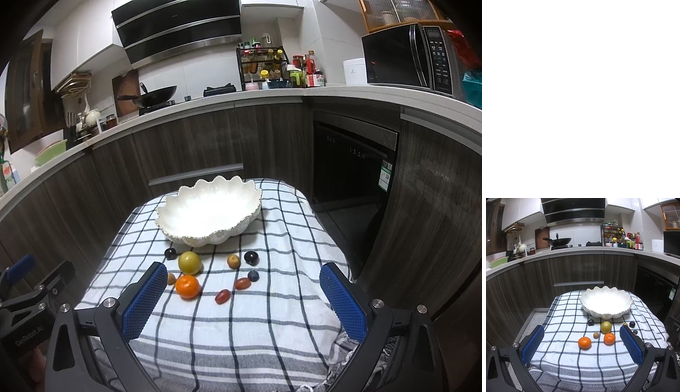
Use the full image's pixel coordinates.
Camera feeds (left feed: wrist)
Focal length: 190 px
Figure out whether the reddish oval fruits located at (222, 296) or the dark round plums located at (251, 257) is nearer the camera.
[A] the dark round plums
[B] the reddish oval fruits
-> B
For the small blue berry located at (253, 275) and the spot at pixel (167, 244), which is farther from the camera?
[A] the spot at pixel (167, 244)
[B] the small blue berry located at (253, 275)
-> A
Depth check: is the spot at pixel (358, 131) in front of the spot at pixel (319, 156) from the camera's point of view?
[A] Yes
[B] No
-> A
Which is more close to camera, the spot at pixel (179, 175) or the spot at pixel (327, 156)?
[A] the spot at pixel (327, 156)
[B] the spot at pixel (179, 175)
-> A
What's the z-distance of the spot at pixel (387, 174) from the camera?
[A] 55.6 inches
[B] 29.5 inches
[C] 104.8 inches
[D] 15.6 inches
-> D
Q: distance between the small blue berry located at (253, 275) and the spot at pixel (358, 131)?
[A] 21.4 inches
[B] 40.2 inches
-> A
